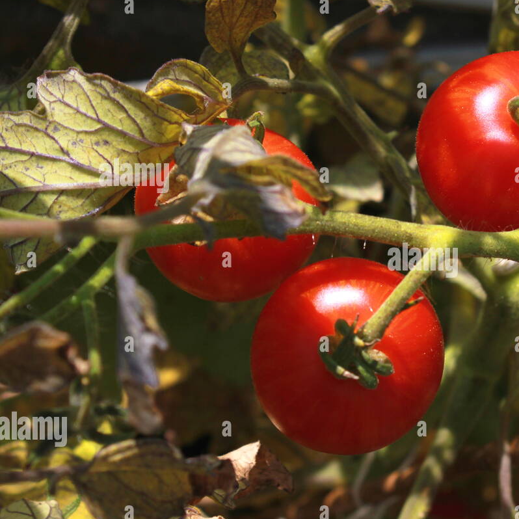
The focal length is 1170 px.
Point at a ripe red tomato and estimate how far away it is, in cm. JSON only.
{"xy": [310, 378], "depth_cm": 22.2}
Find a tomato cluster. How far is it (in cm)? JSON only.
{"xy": [355, 289], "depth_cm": 22.7}
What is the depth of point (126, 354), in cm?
18.4
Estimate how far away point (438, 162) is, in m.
0.23
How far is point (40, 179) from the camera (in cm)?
22.6
